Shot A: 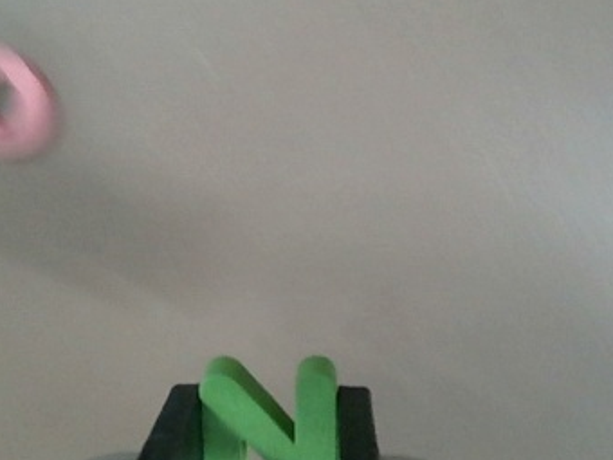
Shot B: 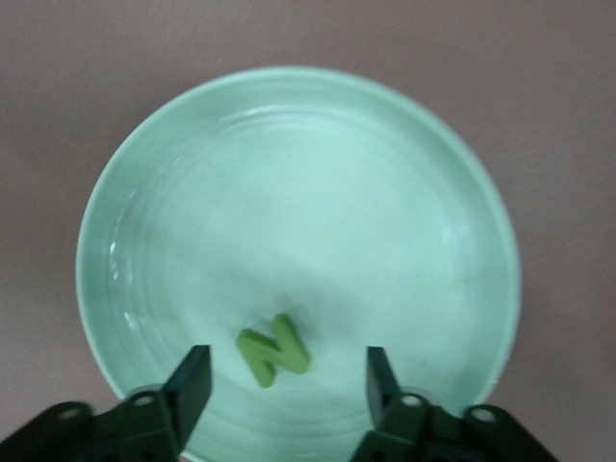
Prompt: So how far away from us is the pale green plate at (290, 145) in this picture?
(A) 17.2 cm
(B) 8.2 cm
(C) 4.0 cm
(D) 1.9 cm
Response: (A) 17.2 cm

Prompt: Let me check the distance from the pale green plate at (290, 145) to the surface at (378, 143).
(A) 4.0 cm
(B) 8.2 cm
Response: (A) 4.0 cm

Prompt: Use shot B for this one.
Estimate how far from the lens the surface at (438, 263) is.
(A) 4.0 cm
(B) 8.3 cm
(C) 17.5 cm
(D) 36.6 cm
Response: (C) 17.5 cm

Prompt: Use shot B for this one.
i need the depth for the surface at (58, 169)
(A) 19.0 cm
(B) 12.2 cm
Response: (A) 19.0 cm

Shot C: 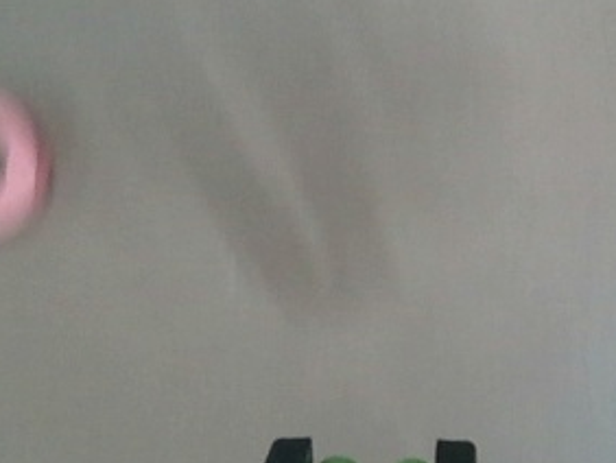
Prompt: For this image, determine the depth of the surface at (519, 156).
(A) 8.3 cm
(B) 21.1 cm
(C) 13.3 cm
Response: (B) 21.1 cm

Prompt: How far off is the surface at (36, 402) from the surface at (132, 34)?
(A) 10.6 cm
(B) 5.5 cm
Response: (A) 10.6 cm

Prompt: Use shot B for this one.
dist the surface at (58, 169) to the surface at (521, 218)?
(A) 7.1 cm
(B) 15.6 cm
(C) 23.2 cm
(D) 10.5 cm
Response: (C) 23.2 cm

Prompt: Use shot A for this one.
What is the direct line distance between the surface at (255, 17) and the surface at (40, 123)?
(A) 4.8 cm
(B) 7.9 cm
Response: (B) 7.9 cm

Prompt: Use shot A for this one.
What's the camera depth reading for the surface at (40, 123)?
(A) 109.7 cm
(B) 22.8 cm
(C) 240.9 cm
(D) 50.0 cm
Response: (B) 22.8 cm

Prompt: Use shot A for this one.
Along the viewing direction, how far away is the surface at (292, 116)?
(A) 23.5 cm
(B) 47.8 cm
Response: (A) 23.5 cm

